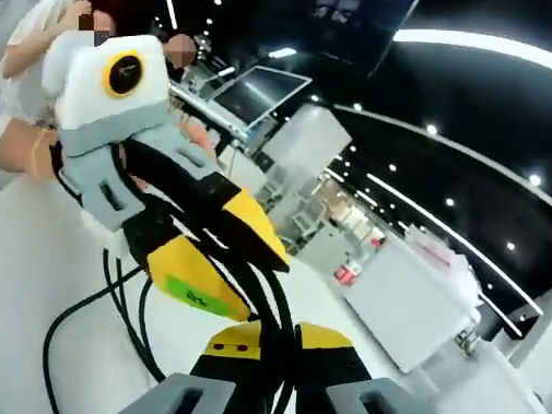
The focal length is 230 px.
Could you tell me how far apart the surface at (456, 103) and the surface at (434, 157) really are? 137.6 centimetres
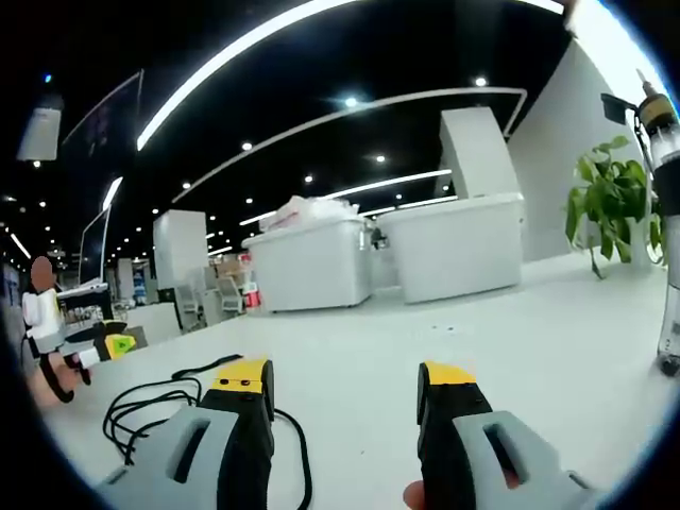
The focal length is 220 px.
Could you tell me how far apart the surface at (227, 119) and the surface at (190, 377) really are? 305.0 centimetres
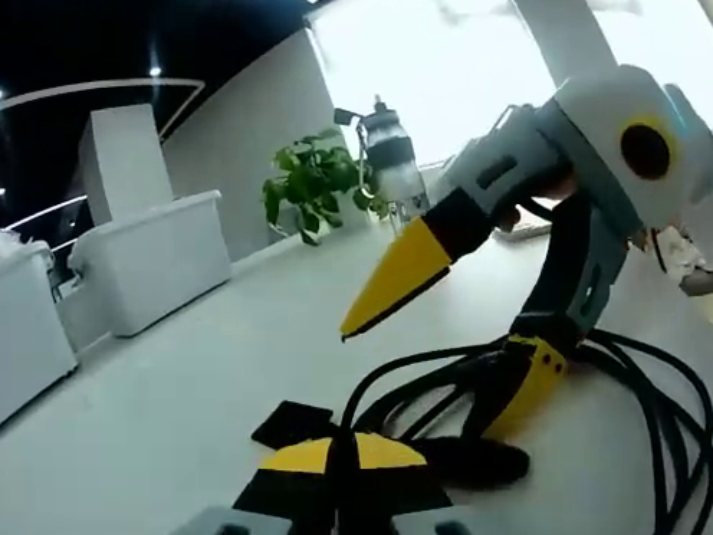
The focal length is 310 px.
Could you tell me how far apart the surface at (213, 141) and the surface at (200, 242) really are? 313.5 centimetres
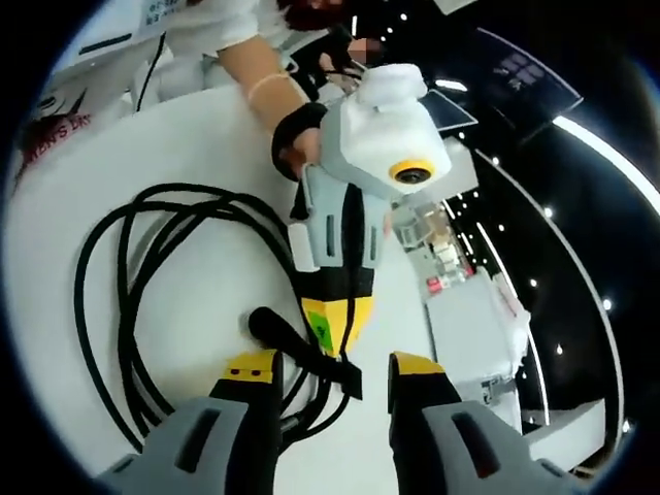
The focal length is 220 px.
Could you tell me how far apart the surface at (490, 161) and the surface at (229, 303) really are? 466.6 centimetres
